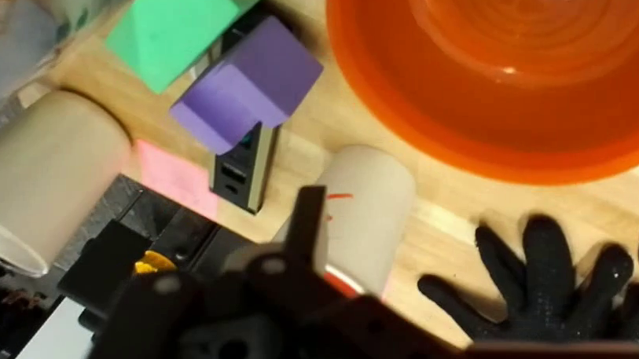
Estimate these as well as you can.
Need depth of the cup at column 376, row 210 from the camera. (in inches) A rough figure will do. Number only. 13
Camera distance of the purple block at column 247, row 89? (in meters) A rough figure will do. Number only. 0.27
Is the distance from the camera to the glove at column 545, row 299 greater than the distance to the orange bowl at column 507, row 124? Yes
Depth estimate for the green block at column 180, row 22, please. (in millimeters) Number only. 275
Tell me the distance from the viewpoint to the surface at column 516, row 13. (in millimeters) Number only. 215
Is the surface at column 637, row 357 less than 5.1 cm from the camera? No
